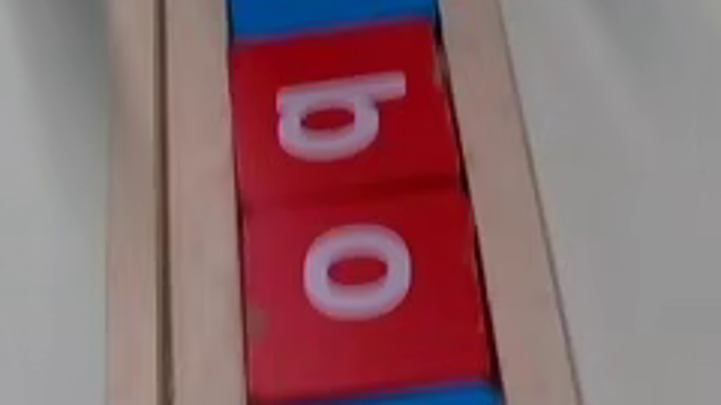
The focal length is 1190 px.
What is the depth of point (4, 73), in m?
0.18
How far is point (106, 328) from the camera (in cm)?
16.2
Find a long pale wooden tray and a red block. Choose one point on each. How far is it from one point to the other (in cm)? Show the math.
Long pale wooden tray: at (178, 394), depth: about 15.3 cm
Red block: at (358, 289), depth: about 15.2 cm
Offset across the image: about 2.7 cm
Depth offset = 15.3 - 15.2 = 0.1 cm
Distance = sqrt(offset across the image^2 + depth offset^2) = sqrt(2.7^2 + 0.1^2) = 2.7 cm
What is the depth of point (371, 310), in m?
0.15
